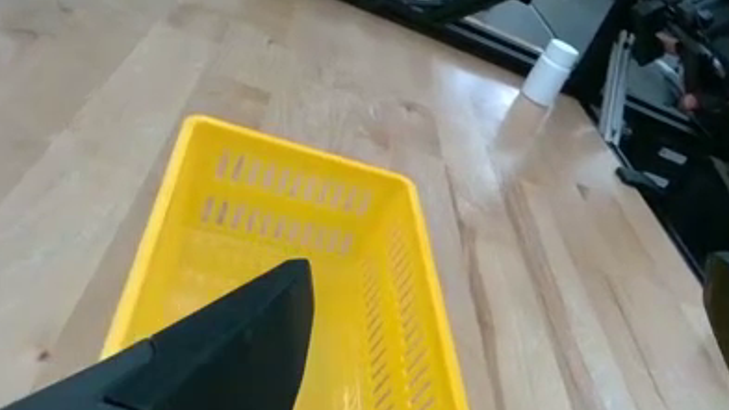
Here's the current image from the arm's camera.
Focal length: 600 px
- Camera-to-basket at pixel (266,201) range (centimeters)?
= 29.3
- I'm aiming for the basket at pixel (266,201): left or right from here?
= left
